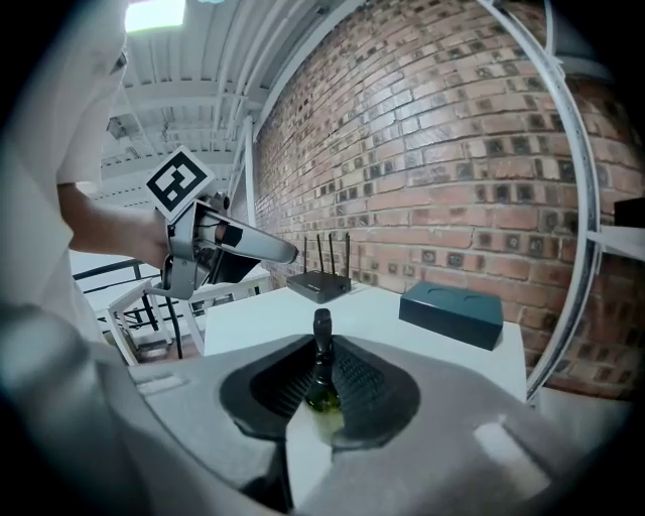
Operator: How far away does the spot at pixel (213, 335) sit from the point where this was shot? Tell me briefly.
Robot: Close to 0.347 meters.
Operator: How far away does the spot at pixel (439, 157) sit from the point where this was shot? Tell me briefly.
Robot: Close to 0.321 meters.
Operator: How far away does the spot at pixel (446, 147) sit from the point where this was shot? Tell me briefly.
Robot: Close to 0.296 meters.
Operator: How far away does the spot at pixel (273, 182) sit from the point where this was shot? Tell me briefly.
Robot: Close to 1.313 meters.
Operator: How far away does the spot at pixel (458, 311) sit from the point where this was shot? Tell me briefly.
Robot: Close to 0.250 meters.
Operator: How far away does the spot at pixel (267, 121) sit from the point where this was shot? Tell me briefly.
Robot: Close to 1.275 meters.
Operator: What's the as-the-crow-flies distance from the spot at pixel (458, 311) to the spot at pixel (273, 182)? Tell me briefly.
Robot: It's about 1.546 meters.
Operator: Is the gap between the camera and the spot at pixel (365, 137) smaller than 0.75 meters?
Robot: yes
